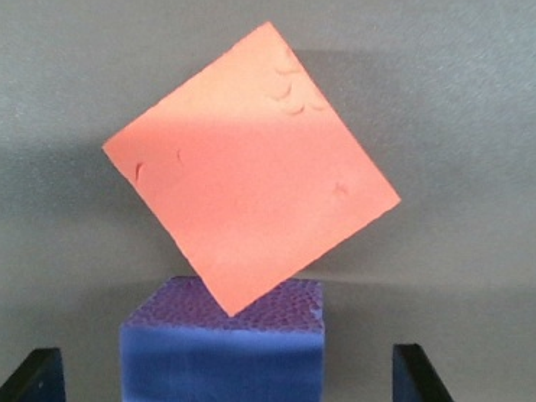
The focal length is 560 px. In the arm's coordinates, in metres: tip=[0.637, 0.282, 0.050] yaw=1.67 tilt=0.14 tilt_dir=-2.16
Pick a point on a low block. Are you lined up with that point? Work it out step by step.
Low block: at (223, 391)
Where the gripper would land: (229, 354)
Offset right in the image ≈ -0.002 m
Offset up in the image ≈ -0.011 m
Image right, in the arm's axes = (cos(yaw), sin(yaw)) = (cos(1.67), sin(1.67)) = (-0.099, 0.995)
Image up, in the arm's axes = (-sin(yaw), cos(yaw)) = (-0.995, -0.099)
Move = offset right × image right + offset up × image up = -0.002 × (-0.099, 0.995) + (-0.011) × (-0.995, -0.099) = (0.011, -0.001) m
Target = tip + move = (0.637, 0.282) + (0.011, -0.001) = (0.648, 0.281) m
Length of the move = √(0.011² + (-0.001)²) = 0.011 m
Lined up (within 0.02 m)? 0.011 < 0.02, so yes
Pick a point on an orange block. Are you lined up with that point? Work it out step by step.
Orange block: at (244, 162)
Where the gripper would land: (229, 354)
Offset right in the image ≈ 0.007 m
Offset up in the image ≈ 0.057 m
Image right, in the arm's axes = (cos(yaw), sin(yaw)) = (cos(1.67), sin(1.67)) = (-0.099, 0.995)
Image up, in the arm's axes = (-sin(yaw), cos(yaw)) = (-0.995, -0.099)
Move = offset right × image right + offset up × image up = 0.007 × (-0.099, 0.995) + 0.057 × (-0.995, -0.099) = (-0.057, 0.001) m
Target = tip + move = (0.637, 0.282) + (-0.057, 0.001) = (0.580, 0.283) m
Length of the move = √((-0.057)² + 0.001²) = 0.057 m
Lined up (within 0.02 m)? 0.057 ≥ 0.02, so no
